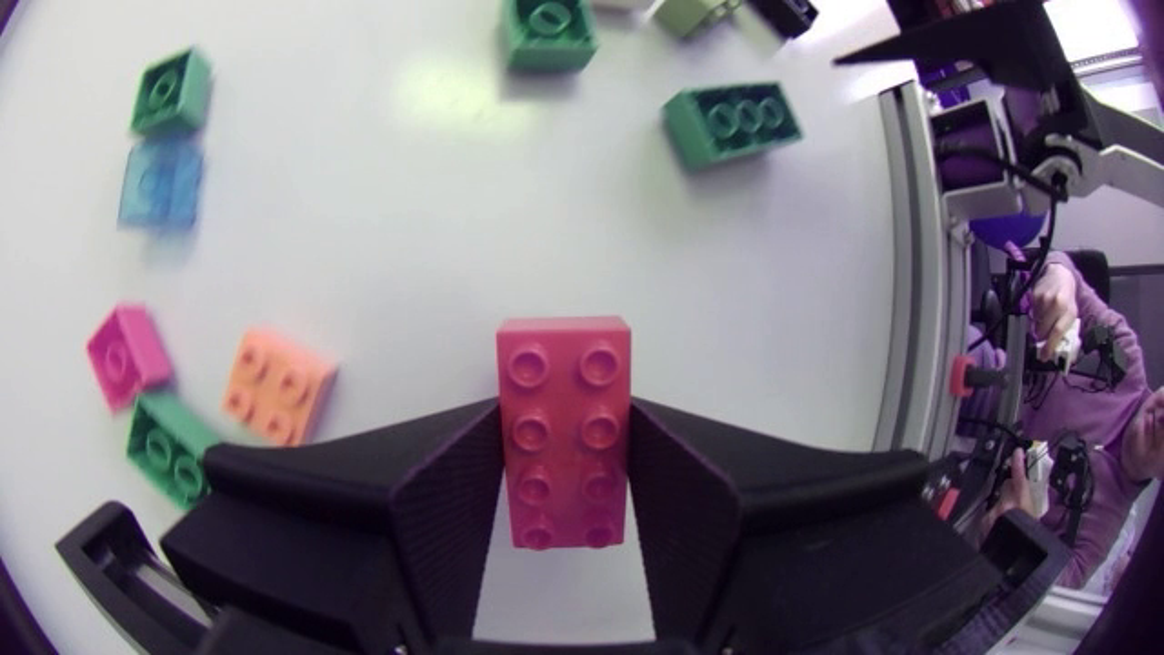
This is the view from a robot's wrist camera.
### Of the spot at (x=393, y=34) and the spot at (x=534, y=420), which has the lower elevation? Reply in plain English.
The one that's lower is the spot at (x=393, y=34).

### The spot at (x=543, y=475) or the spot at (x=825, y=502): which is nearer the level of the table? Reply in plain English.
The one that's lower is the spot at (x=543, y=475).

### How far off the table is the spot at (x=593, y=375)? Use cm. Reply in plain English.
Relative to the table, the height of the spot at (x=593, y=375) is 5.6 centimetres.

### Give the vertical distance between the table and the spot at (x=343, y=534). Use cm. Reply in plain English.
The spot at (x=343, y=534) is 9.8 centimetres above the table.

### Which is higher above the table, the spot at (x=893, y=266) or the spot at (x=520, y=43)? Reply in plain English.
Of the spot at (x=893, y=266) and the spot at (x=520, y=43), the spot at (x=520, y=43) is higher.

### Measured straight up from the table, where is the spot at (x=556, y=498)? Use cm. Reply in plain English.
Measured up from the table, the spot at (x=556, y=498) is at 5.1 centimetres.

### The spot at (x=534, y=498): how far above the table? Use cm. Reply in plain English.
Relative to the table, the height of the spot at (x=534, y=498) is 4.9 centimetres.

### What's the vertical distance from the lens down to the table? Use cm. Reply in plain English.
The lens's height over the table is 14.3 centimetres.

